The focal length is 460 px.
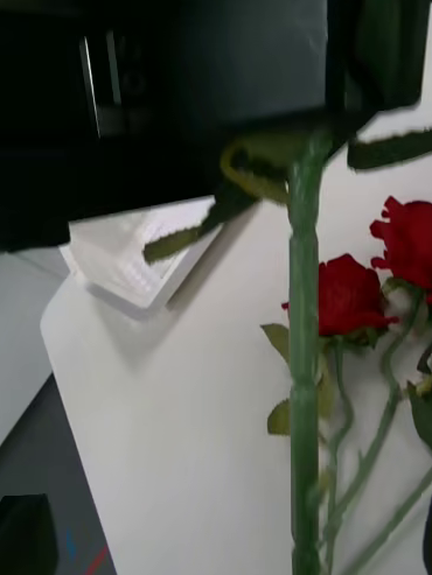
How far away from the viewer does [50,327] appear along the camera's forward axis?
902 millimetres

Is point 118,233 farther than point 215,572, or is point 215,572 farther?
point 118,233

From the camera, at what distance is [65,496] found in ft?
6.524

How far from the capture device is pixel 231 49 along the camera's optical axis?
0.256 feet

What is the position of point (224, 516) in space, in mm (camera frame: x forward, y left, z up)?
(398, -8, -198)

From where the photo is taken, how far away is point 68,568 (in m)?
1.743

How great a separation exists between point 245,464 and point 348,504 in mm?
107

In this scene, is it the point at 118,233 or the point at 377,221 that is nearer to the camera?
the point at 377,221

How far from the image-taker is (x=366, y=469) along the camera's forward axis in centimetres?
33.0

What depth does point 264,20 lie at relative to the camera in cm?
7.1

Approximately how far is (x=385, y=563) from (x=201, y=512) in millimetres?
178

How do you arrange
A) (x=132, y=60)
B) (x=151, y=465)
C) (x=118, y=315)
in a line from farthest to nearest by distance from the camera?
(x=118, y=315), (x=151, y=465), (x=132, y=60)

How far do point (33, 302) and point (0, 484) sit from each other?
0.986 meters

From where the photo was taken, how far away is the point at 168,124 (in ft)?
0.323

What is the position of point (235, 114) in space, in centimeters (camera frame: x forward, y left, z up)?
(8.2, -0.3, 3.1)

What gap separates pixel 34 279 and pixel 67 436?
0.792 meters

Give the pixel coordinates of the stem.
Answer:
[305,395]

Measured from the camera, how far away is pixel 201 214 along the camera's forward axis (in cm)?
67.8
